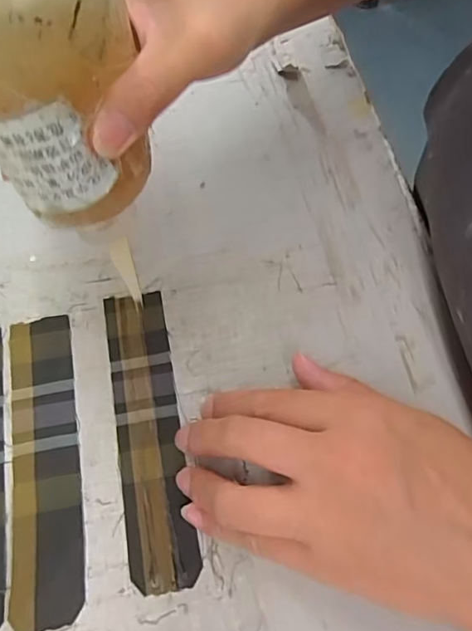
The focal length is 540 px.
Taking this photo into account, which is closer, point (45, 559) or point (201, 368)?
point (45, 559)

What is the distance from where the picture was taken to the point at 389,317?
0.981 feet

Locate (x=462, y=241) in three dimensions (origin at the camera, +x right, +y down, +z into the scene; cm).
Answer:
(10.5, -3.7, 26.2)

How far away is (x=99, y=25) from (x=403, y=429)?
0.182m

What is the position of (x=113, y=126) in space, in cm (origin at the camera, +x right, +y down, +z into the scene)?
(-4.4, -6.8, 18.3)

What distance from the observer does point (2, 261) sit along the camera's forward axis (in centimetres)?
29.5

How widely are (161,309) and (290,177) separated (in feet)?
0.388

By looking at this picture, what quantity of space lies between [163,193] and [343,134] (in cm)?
12.6

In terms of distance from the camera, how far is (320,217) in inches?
12.74

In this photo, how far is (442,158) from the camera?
0.883 feet

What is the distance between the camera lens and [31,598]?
0.758ft

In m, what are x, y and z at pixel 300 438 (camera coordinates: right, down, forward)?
(0.025, 0.048, 0.222)

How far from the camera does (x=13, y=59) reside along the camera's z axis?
147mm

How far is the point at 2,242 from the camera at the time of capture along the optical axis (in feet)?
0.977

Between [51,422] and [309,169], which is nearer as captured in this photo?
[51,422]

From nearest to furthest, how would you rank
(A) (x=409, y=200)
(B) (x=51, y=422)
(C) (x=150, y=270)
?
(B) (x=51, y=422), (C) (x=150, y=270), (A) (x=409, y=200)

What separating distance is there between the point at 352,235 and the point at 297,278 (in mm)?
46

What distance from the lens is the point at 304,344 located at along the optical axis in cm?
29.0

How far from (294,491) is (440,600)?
0.199ft

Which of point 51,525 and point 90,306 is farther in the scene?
point 90,306

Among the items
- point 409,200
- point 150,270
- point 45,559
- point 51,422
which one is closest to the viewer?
point 45,559

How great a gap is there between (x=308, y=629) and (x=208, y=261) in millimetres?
181

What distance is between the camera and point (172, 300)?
0.297 metres
